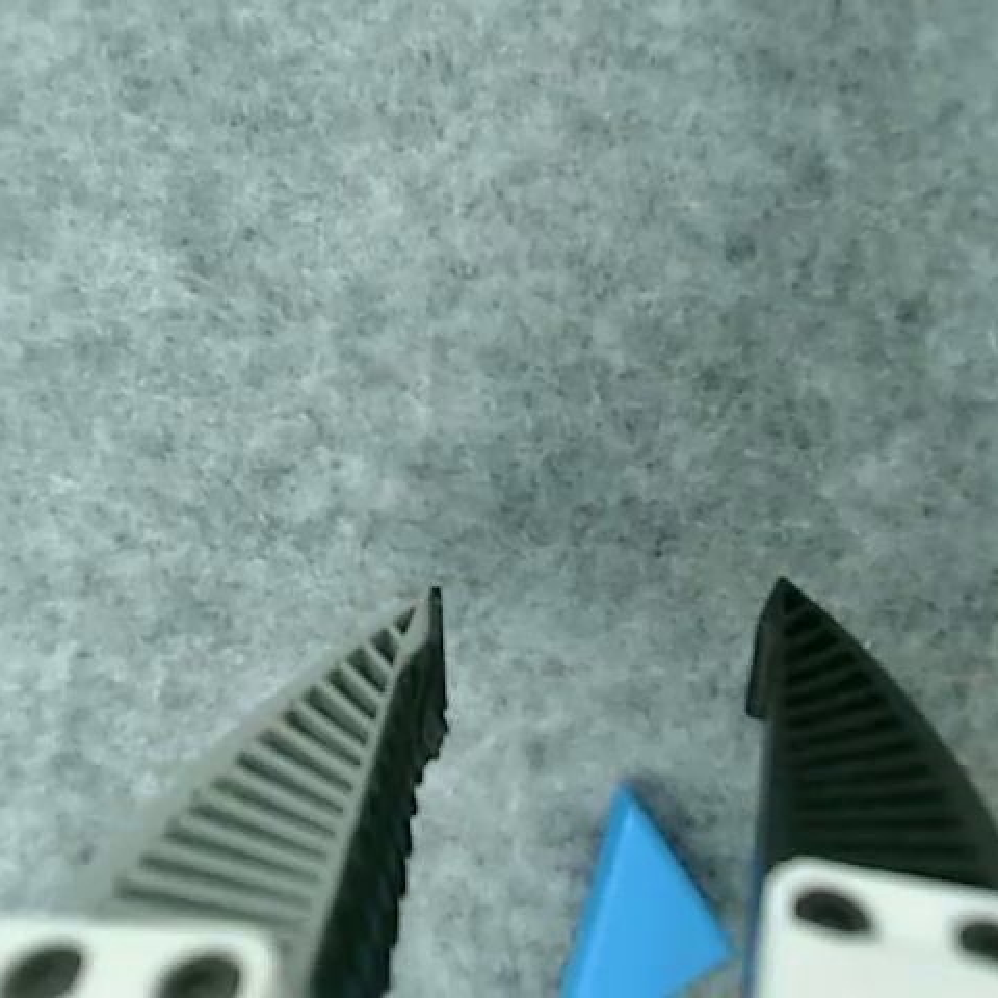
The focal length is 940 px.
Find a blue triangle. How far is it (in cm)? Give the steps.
Pixel: (643, 915)
Endpoints: (591, 890), (723, 928)
Apparent size = sqrt((723 - 591)^2 + (928 - 890)^2) = 137 px
True size: about 2.1 cm
Distance = focal length * true size / apparent size = 940 * 2.1 / 137 = 14.4 cm
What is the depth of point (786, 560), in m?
0.144
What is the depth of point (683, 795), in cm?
14.8
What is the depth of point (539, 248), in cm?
13.4
